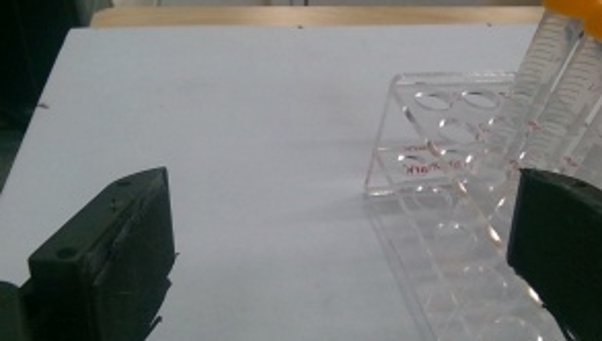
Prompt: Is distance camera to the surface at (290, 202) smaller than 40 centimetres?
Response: Yep

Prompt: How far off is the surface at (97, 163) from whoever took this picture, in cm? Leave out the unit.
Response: 25.5

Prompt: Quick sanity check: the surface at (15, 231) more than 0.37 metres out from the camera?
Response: Nope

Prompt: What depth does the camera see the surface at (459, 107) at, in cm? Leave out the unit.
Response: 19.7

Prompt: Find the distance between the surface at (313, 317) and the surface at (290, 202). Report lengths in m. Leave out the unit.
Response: 0.071

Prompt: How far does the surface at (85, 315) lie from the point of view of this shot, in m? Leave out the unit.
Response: 0.064

